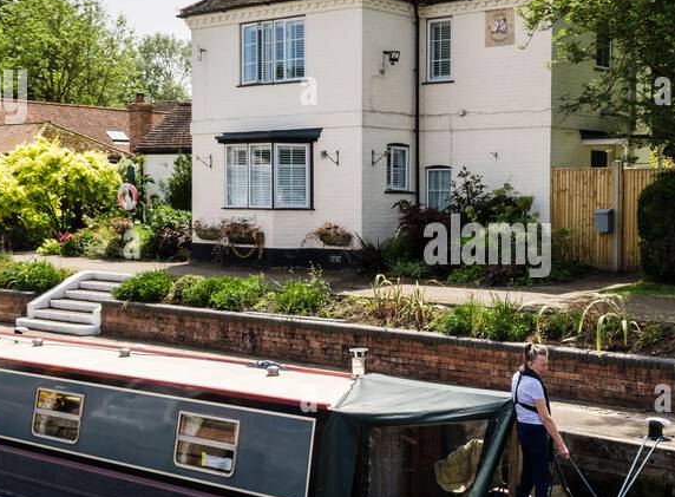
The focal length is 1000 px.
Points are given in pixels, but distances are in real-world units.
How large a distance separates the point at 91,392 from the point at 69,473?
0.92m

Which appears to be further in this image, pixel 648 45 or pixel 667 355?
pixel 648 45

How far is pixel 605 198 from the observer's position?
19831 millimetres

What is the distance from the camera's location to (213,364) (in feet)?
36.3

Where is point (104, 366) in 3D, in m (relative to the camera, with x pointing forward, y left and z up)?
(11.41, 2.52, -1.31)

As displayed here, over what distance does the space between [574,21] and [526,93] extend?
3206mm

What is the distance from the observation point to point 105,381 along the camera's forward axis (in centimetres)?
1105

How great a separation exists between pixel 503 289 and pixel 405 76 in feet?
21.9

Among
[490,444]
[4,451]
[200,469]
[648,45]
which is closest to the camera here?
[490,444]

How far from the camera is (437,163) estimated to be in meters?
22.6

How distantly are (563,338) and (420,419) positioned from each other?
4788 mm

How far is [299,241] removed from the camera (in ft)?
75.6

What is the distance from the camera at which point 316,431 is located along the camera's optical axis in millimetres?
8795

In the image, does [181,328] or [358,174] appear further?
[358,174]

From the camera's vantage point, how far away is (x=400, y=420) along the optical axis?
8139 millimetres

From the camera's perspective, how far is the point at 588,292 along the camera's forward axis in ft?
55.6

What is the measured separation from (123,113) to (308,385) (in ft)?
125

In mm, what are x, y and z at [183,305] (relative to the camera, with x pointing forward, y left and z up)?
(17993, 2632, -1006)

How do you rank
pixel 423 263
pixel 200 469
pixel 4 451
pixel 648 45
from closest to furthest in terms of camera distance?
1. pixel 200 469
2. pixel 4 451
3. pixel 648 45
4. pixel 423 263

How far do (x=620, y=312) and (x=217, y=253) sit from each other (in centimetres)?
1355

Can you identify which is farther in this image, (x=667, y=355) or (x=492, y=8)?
(x=492, y=8)

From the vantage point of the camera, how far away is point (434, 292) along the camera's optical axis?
17750 millimetres

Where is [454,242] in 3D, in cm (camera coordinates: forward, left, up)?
(2070, -246, 12)
